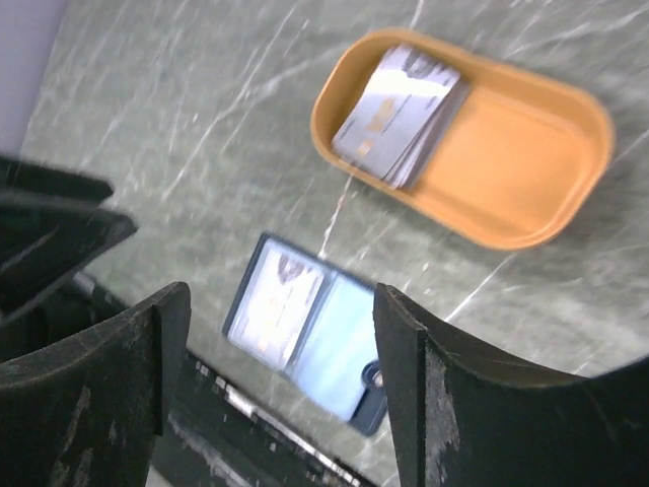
Q1. How far to the side of the end effector does the orange tray @ x=515, y=169 lie in millimetres?
A1. Right 152 mm.

Q2. Tell me whether the jaws would still fall short of the orange tray @ x=515, y=169 once pushed 310 mm along their axis. (Y/N)
A2. N.

